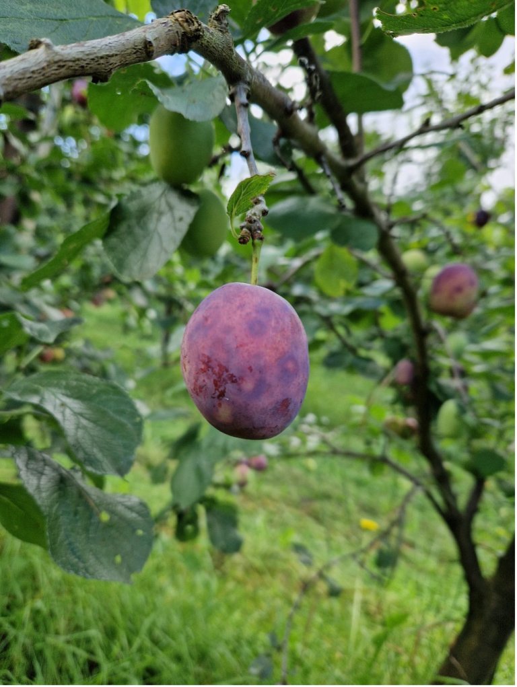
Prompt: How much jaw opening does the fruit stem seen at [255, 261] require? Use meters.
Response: 0.002 metres.

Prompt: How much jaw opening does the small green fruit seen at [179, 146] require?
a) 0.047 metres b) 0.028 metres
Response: b) 0.028 metres

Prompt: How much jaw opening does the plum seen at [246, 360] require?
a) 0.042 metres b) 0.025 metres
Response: a) 0.042 metres

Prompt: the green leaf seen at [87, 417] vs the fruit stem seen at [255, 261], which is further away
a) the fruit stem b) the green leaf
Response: b) the green leaf

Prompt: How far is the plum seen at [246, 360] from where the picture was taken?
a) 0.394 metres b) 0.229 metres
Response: b) 0.229 metres

